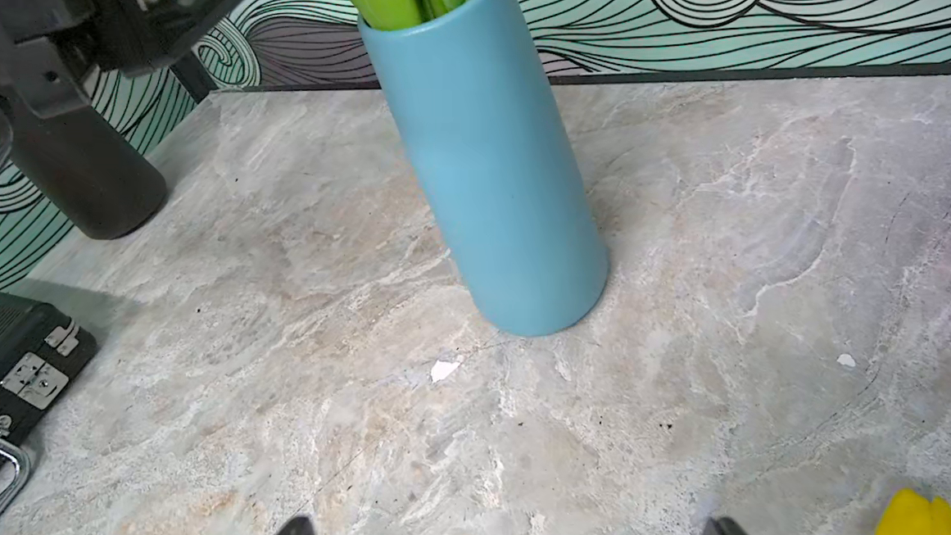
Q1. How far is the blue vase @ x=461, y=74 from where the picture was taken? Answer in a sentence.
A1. The z-distance from the camera to the blue vase @ x=461, y=74 is 256 millimetres.

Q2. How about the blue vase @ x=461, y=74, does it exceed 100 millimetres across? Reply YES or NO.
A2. NO

